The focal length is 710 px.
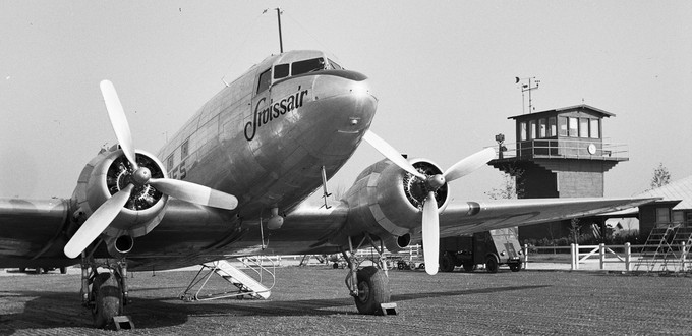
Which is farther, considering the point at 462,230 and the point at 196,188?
the point at 462,230

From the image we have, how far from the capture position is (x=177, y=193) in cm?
1091

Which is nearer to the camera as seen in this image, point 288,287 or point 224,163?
point 224,163

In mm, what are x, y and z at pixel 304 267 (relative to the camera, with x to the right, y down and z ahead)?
(-2614, 6293, 45125)

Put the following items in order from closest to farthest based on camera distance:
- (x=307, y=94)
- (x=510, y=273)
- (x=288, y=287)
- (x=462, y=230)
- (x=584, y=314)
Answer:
(x=307, y=94) → (x=584, y=314) → (x=462, y=230) → (x=288, y=287) → (x=510, y=273)

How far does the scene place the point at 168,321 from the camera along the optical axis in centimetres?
1272

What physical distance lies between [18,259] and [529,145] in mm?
43545

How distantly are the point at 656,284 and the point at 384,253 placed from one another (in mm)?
10974

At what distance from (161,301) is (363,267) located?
672 cm

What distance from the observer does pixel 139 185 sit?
35.2ft

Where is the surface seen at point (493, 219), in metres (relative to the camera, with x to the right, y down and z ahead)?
(3.43, 1.20, 16.58)

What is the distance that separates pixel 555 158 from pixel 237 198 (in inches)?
1669

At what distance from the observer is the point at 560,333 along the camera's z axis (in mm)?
9648

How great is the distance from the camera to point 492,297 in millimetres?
16438

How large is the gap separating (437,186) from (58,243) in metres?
6.83

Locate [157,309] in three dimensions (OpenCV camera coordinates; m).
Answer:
(-4.21, 3.14, 15.85)

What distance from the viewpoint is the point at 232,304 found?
16.6 m

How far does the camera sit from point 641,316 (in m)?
11.9

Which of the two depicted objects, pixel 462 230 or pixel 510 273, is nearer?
pixel 462 230

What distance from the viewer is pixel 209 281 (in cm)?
2952

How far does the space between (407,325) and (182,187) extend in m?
4.08

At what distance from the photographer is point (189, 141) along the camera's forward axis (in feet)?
44.4

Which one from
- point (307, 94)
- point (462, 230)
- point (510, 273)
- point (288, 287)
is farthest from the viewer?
point (510, 273)
